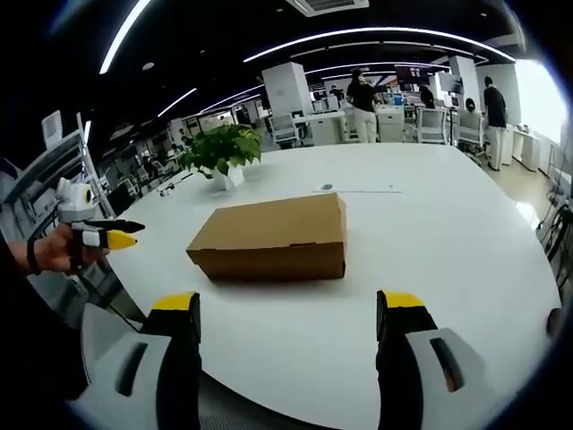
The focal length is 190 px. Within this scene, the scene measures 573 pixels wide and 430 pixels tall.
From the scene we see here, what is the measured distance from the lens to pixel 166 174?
4724 mm

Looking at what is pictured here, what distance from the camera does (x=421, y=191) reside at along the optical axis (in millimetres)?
463

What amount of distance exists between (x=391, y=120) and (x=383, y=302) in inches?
121.13

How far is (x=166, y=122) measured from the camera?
511.9cm

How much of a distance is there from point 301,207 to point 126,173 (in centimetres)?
648.8

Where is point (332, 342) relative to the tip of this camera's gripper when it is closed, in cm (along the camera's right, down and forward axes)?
(5.3, 13.0, 8.8)

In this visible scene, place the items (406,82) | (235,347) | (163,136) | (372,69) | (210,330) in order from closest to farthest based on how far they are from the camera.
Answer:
(235,347)
(210,330)
(406,82)
(372,69)
(163,136)

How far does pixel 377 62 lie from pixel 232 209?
655.4 cm

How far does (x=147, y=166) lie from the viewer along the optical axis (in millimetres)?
4714

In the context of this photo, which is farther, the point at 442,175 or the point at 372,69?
the point at 372,69

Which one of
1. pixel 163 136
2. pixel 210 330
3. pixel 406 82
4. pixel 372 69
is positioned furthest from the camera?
pixel 163 136

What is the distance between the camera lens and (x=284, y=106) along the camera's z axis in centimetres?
502.4

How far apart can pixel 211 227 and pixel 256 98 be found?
6.339m

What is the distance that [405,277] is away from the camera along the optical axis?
0.880 feet

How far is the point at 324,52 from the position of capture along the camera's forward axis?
12.870 feet

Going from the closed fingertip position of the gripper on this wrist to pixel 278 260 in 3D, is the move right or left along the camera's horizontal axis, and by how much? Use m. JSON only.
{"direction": "left", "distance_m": 0.025}

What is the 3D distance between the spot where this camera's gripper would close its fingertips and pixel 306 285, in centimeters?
20.6

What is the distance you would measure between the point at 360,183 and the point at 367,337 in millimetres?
486

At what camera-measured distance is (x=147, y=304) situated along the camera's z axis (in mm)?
332

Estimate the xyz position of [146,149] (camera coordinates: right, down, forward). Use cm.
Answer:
(-468.1, -208.2, 473.5)

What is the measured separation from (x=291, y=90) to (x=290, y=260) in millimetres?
5681

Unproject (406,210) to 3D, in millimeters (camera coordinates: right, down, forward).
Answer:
(302, -2, 413)

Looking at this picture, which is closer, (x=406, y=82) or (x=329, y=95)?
(x=406, y=82)

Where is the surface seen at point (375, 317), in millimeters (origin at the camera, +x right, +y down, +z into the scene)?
(132, 158, 228)

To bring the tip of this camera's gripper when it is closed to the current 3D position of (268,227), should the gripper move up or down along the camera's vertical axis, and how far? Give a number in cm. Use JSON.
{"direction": "up", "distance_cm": 2.7}

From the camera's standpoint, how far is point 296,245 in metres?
0.278

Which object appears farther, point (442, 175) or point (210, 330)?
point (442, 175)
